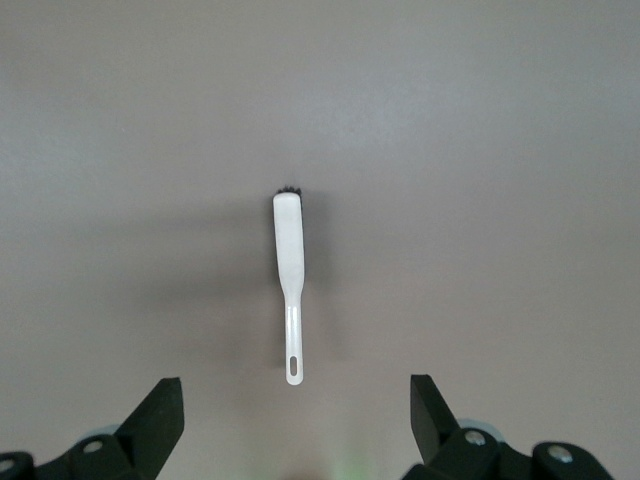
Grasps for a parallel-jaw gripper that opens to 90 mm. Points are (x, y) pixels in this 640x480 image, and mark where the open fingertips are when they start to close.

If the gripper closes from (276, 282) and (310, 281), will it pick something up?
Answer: Yes

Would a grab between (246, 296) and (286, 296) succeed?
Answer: No

